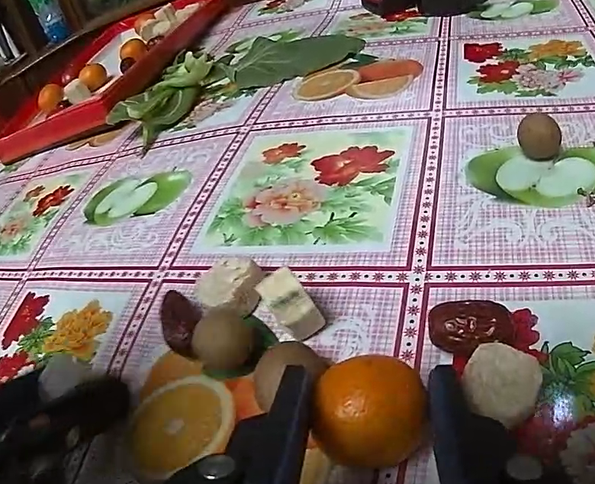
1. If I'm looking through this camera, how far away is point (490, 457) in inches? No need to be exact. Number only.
3
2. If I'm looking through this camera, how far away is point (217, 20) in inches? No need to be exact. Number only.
20
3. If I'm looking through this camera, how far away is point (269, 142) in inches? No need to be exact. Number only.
10
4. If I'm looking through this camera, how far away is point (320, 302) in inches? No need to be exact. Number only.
7
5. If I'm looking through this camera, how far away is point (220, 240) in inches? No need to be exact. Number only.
8
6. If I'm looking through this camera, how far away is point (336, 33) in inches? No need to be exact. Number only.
15
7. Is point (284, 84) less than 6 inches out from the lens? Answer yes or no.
No.
